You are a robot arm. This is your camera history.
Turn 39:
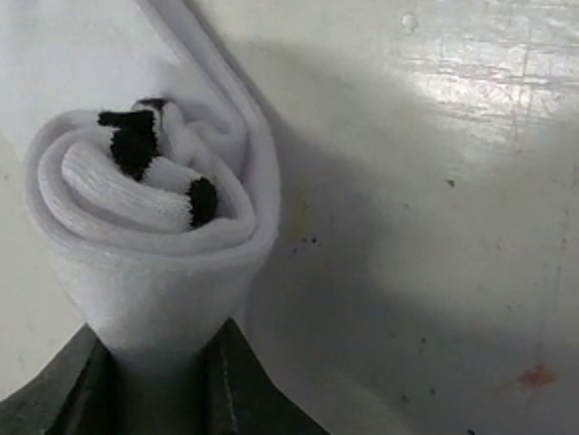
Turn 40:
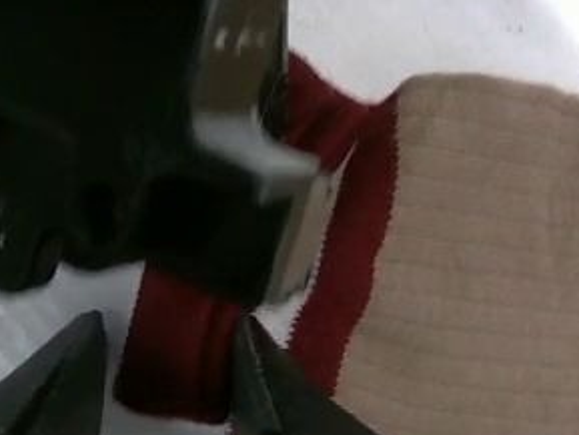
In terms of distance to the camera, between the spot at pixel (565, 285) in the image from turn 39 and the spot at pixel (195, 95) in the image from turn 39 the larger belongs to the spot at pixel (195, 95) in the image from turn 39.
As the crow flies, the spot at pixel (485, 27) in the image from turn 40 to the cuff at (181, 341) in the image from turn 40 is 0.097 metres.
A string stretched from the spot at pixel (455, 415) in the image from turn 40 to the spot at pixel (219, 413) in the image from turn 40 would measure 0.049 metres.
